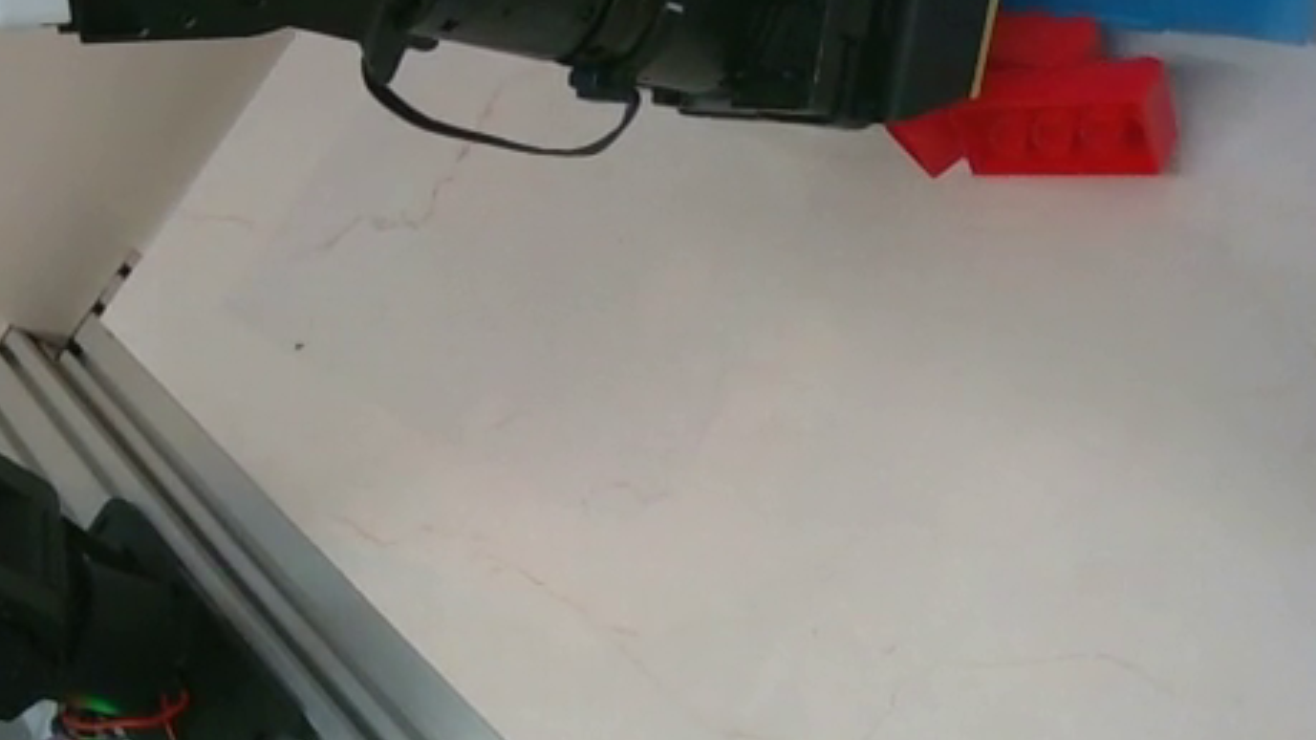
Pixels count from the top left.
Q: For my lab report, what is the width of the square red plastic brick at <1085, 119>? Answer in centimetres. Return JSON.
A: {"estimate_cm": 3.4}
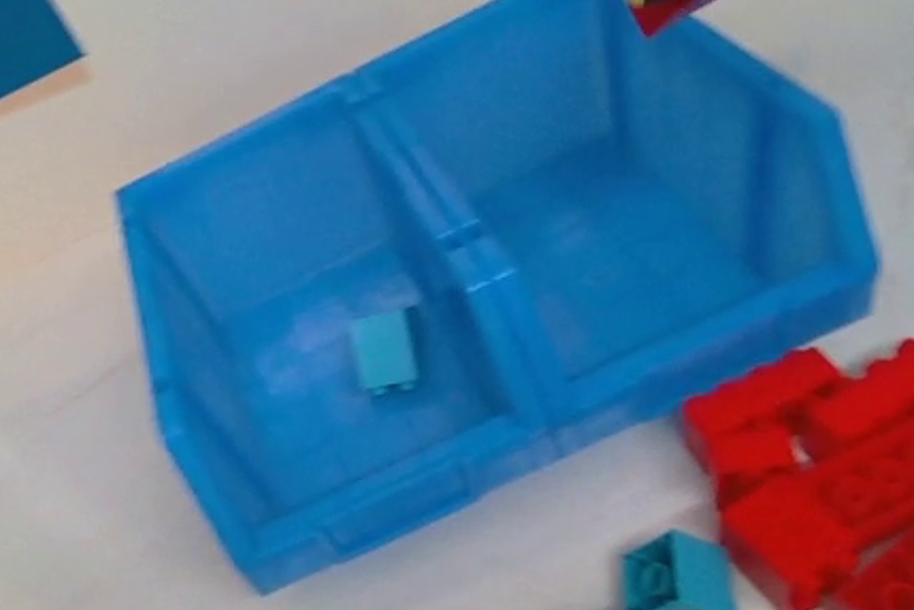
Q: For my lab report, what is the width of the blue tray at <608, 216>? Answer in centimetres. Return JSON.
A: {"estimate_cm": 30.2}
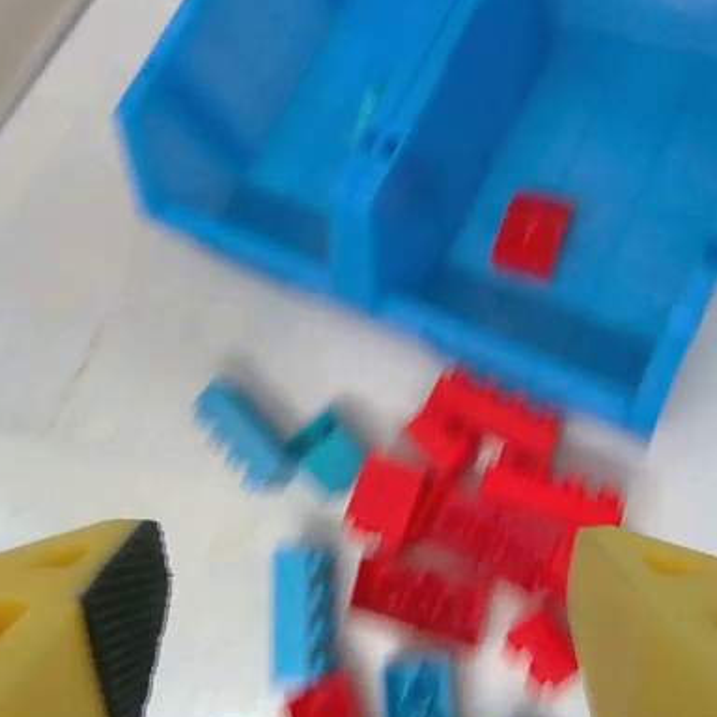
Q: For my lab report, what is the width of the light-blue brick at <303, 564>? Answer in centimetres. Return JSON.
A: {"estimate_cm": 3.2}
